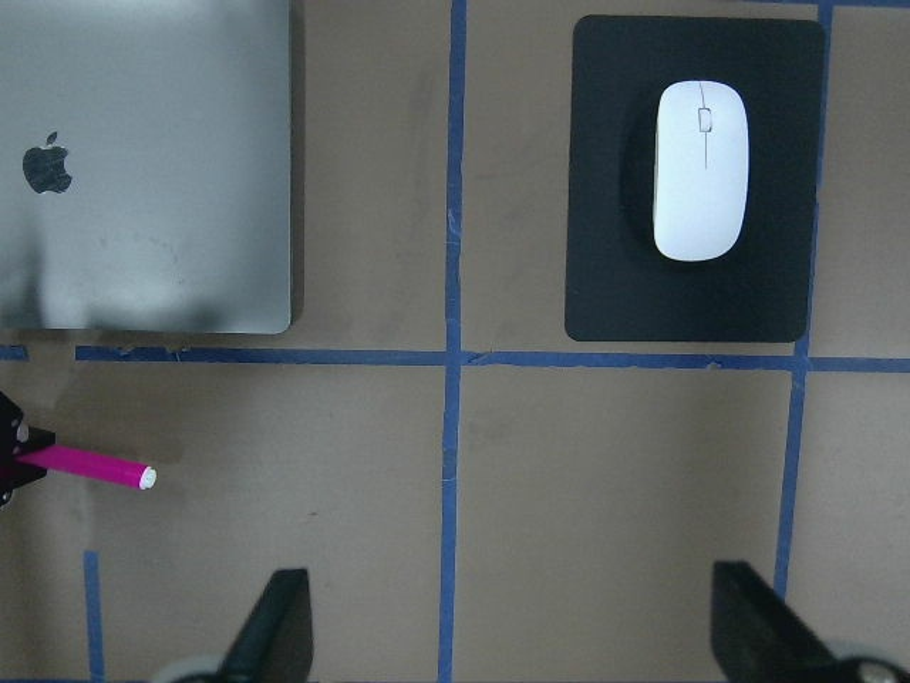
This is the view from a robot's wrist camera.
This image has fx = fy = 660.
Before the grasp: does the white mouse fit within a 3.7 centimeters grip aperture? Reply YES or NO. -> NO
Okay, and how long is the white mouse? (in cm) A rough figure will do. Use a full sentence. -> The object referred to as the white mouse is roughly 11 centimeters long.
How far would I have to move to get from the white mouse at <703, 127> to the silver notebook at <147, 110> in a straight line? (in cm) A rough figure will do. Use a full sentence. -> In the real scene, the white mouse at <703, 127> and the silver notebook at <147, 110> are separated by 34 centimeters, point to point.
